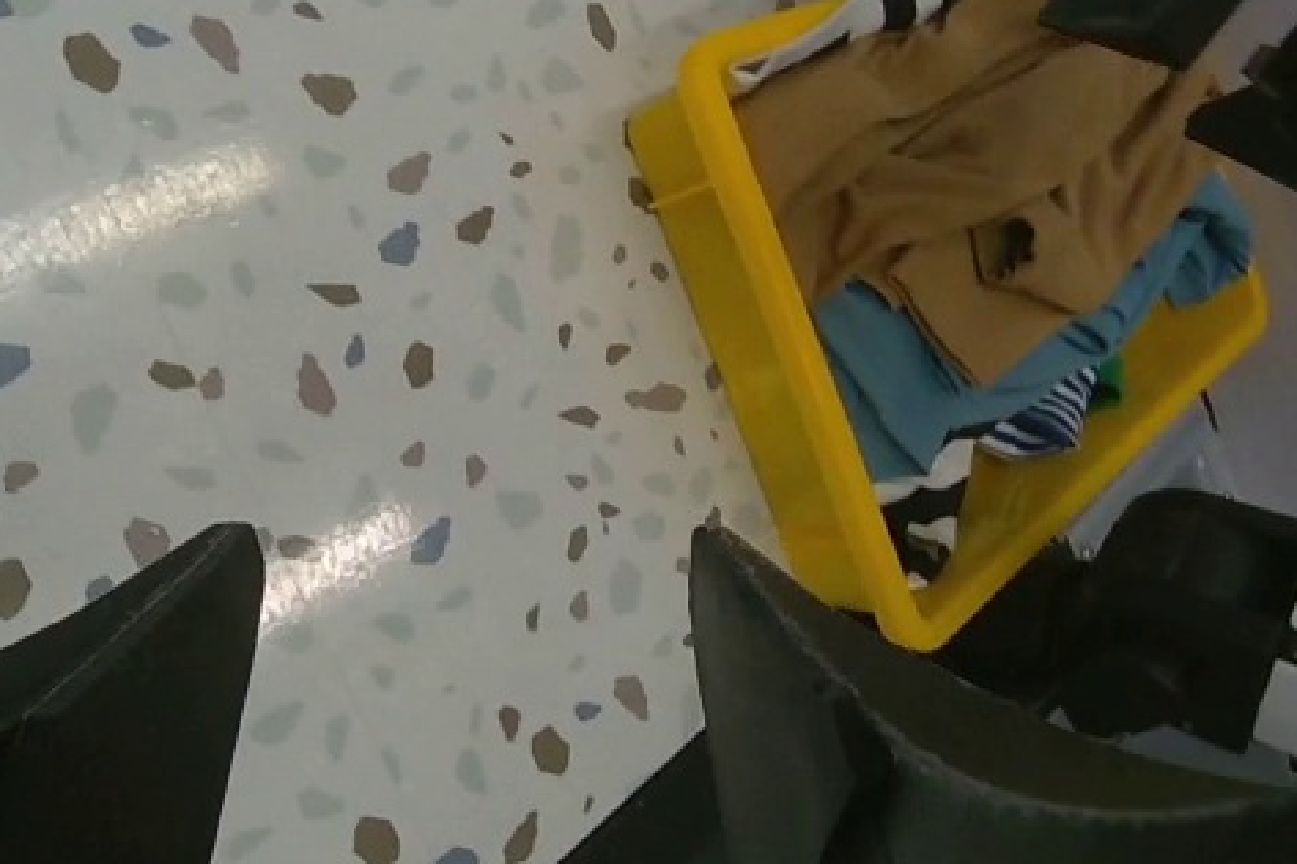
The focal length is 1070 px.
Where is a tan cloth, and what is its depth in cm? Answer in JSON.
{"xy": [980, 165], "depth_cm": 43.2}
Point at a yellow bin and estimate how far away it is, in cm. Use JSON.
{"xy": [686, 138], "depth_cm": 40.5}
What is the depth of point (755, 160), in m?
0.399
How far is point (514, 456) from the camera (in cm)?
38.7
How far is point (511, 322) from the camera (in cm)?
39.4
